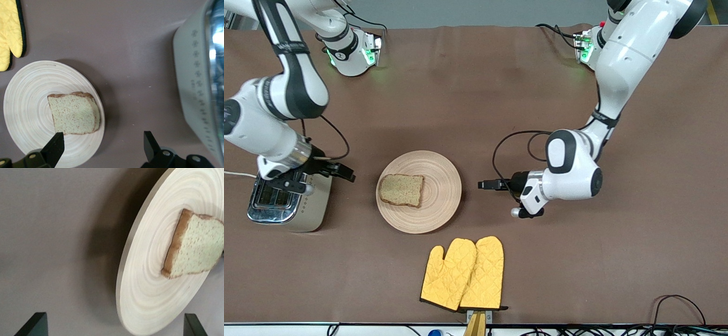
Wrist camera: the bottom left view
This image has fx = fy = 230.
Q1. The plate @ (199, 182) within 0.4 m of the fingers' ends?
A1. Yes

